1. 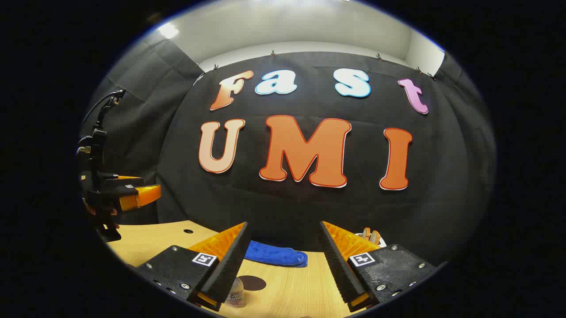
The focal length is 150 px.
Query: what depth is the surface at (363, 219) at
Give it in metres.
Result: 0.481
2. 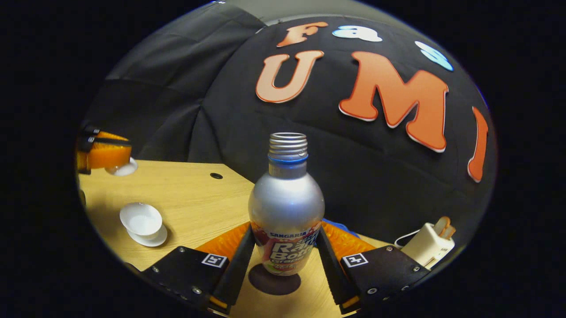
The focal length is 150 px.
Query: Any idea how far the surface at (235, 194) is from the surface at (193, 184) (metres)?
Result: 0.147
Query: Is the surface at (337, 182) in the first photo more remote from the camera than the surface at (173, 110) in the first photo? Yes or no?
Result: no
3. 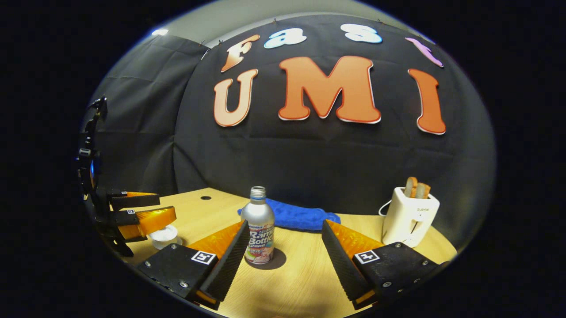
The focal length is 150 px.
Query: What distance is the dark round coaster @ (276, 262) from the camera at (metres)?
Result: 0.237
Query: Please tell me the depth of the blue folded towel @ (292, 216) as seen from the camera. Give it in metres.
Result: 0.416
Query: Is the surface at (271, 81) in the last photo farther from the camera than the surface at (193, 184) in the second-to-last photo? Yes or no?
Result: yes
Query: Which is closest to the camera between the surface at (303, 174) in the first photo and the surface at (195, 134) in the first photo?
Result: surface at (303, 174) in the first photo
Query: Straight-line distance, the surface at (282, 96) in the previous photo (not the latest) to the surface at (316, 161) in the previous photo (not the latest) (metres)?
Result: 0.299
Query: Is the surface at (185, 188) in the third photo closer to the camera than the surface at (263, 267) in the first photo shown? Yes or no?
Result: no
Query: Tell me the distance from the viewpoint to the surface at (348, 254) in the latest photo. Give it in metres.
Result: 0.073
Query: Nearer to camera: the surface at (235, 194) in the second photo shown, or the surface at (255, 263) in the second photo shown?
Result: surface at (255, 263) in the second photo shown
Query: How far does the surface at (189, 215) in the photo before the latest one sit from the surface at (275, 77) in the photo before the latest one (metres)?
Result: 0.616
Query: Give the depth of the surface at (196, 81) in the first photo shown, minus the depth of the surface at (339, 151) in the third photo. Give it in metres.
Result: 0.424
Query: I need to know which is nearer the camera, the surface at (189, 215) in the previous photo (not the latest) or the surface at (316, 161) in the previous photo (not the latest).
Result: surface at (189, 215) in the previous photo (not the latest)
